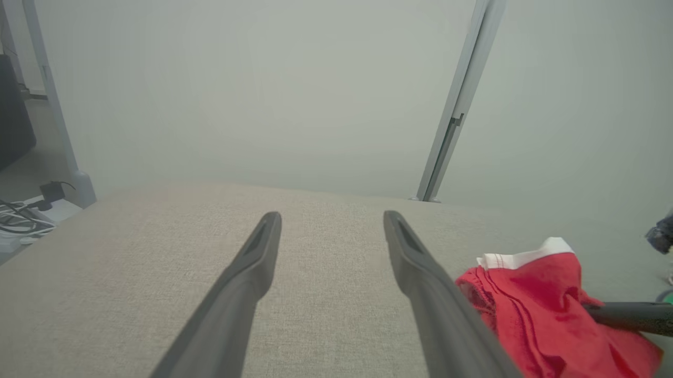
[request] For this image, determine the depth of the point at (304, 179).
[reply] 28.9 inches
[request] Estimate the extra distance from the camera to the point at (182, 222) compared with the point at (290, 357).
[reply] 5.1 inches
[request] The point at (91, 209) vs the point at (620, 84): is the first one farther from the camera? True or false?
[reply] False
